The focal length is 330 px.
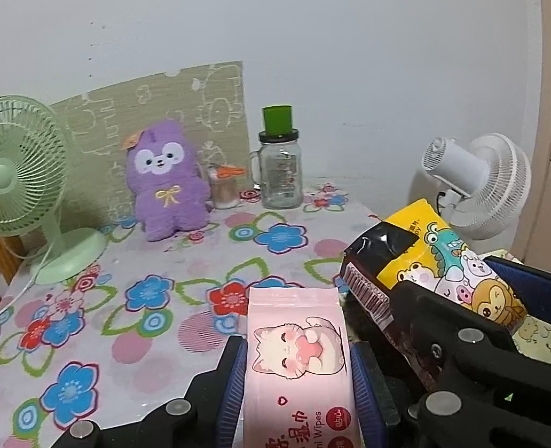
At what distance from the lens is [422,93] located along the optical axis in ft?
2.465

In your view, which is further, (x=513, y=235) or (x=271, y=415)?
(x=513, y=235)

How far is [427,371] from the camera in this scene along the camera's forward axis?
9.9cm

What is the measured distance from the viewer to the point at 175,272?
0.461 meters

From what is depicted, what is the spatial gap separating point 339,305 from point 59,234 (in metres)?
0.565

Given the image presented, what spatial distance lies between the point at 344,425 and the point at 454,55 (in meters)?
0.952

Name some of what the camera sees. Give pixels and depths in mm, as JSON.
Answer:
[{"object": "floral table", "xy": [90, 348], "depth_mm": 332}, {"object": "pink wipes pack", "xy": [301, 402], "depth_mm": 99}]

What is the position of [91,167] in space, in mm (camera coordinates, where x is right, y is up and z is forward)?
(-377, 125, 595)

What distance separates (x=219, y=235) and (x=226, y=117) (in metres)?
0.260

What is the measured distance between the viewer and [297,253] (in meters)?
0.474

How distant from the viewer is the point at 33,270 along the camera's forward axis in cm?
48.0

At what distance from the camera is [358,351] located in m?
0.105

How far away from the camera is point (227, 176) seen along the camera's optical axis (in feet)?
1.917

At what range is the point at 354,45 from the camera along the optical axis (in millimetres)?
654

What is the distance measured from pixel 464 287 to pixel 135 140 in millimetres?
598

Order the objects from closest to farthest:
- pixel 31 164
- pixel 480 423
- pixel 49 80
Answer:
pixel 480 423 → pixel 31 164 → pixel 49 80

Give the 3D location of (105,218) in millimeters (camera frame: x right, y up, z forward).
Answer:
(-367, 21, 645)
